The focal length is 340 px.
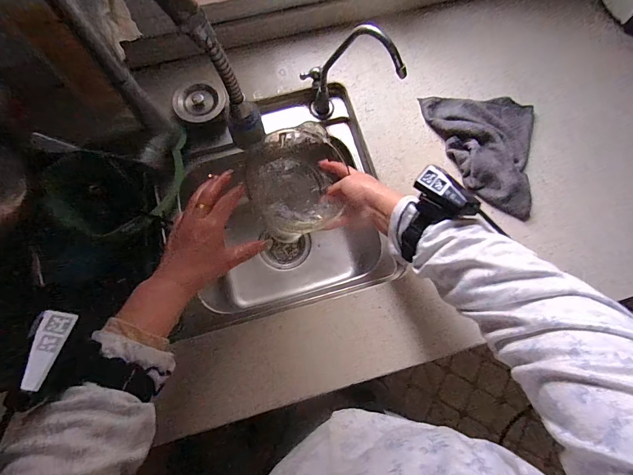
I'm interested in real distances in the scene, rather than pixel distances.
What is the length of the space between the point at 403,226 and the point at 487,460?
23.6cm

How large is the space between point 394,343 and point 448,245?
19.2 cm

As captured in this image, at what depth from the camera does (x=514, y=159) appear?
53.2cm

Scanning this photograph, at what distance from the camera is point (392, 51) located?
15.10 inches

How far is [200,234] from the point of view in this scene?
0.372 meters

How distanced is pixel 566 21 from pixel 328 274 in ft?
2.176

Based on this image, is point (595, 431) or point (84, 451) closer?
point (595, 431)

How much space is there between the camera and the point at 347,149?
59.2 centimetres

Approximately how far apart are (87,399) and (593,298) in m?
0.391

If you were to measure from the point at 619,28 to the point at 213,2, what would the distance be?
0.739 meters

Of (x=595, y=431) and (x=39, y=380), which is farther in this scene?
(x=39, y=380)

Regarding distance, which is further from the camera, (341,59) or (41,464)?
(341,59)

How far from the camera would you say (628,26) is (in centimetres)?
63.0

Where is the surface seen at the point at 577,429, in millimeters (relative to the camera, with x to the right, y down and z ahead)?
(156, 115, 201)

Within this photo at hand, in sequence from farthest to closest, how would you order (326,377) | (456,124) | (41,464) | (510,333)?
(456,124)
(326,377)
(510,333)
(41,464)

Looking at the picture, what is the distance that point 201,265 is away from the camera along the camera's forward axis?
0.364m

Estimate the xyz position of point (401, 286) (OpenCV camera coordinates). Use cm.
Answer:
(12.3, 7.1, 48.9)

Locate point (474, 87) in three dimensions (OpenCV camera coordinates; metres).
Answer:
(0.277, -0.264, 0.592)

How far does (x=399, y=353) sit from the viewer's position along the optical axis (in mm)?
464

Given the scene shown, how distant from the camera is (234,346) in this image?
460 mm

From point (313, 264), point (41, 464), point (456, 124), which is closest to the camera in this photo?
point (41, 464)

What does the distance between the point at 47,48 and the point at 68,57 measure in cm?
2.6

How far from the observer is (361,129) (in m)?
0.561
